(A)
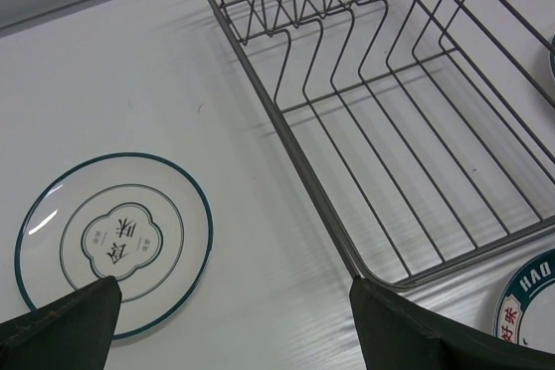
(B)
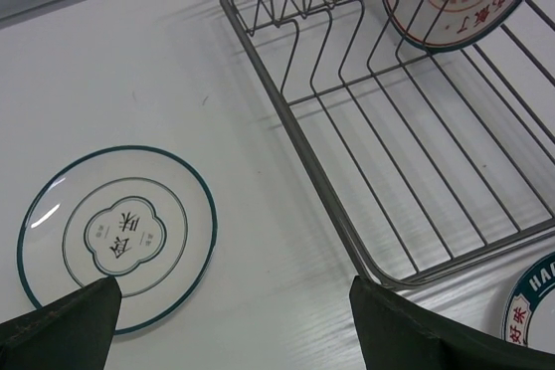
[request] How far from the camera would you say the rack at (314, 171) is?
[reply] Around 352 mm.
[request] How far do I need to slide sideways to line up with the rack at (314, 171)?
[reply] 66 mm to the right, more or less.
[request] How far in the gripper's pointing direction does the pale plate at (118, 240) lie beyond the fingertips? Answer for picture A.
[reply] It's 150 mm.
